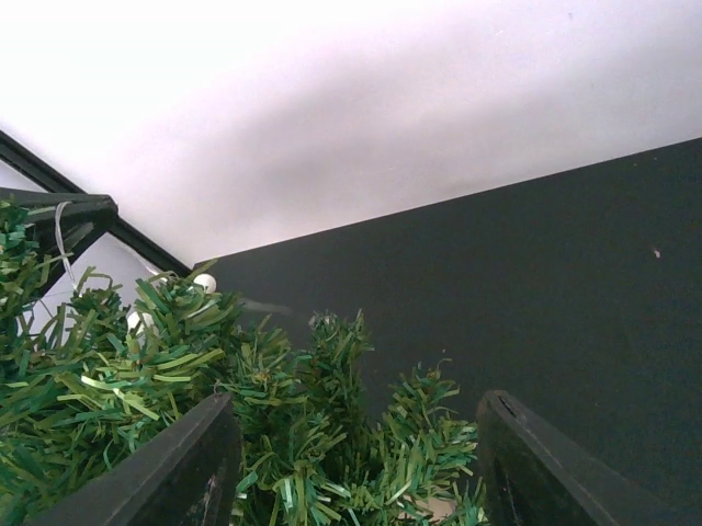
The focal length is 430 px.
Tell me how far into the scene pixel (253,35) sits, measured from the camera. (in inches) 18.4 in
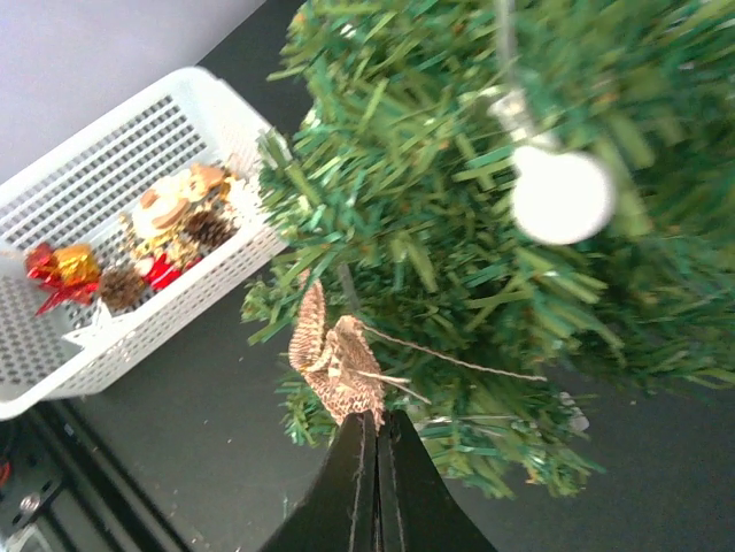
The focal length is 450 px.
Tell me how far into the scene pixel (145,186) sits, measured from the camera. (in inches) 22.2 in
